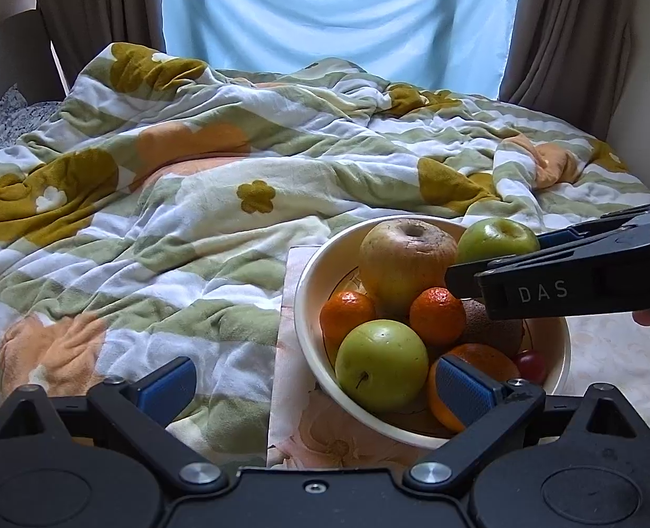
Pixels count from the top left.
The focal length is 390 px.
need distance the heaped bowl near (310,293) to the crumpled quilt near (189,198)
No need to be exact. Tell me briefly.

The distance is about 17 inches.

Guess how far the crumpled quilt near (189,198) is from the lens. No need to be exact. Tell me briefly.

About 24 inches.

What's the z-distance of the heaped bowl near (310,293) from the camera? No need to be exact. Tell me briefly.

I'd estimate 10 inches.

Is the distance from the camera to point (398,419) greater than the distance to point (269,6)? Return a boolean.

false

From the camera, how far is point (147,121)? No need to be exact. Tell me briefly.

That's 30 inches.

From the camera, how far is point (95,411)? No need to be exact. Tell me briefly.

Its depth is about 3 inches.

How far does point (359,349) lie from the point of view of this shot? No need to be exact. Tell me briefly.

Approximately 8 inches.

